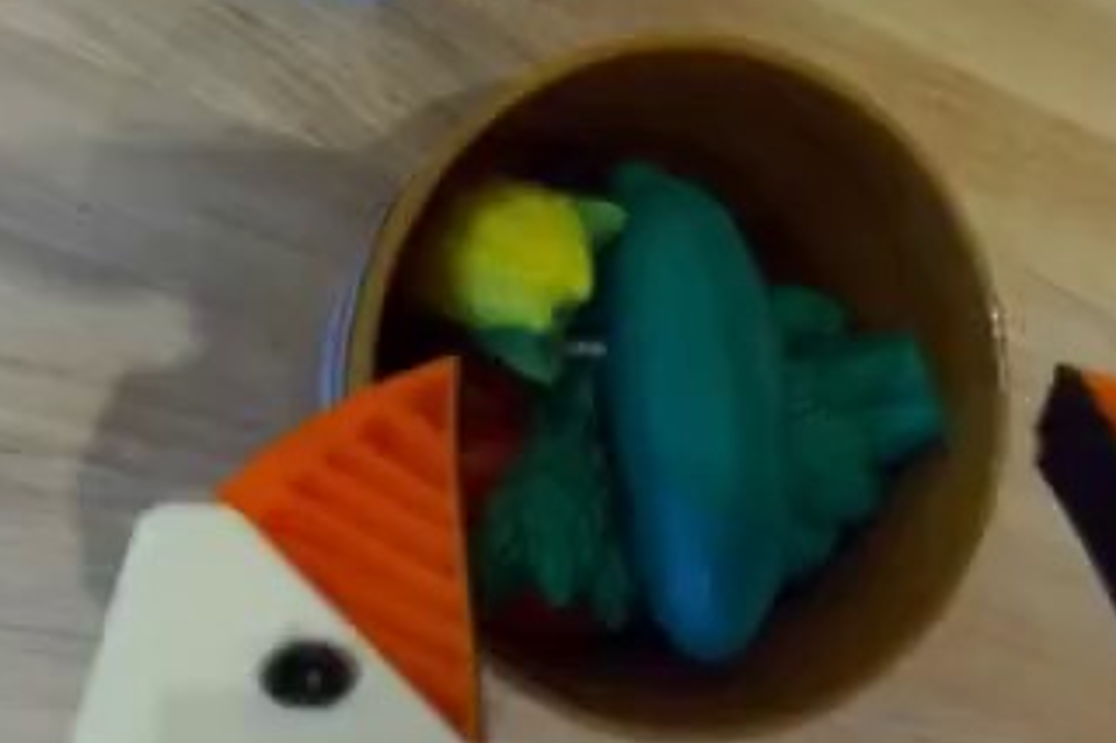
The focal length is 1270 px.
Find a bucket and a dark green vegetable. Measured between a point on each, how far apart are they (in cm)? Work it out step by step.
Bucket: at (678, 374), depth ≈ 23.1 cm
Dark green vegetable: at (695, 444), depth ≈ 22.9 cm
Difference across the image ≈ 1.3 cm
Depth difference = 23.1 - 22.9 = 0.2 cm
Total distance = sqrt(difference across the image^2 + depth difference^2) = sqrt(1.3^2 + 0.2^2) = 1.3 cm
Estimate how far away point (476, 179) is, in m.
0.260
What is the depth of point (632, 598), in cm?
24.8
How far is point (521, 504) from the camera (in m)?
0.243
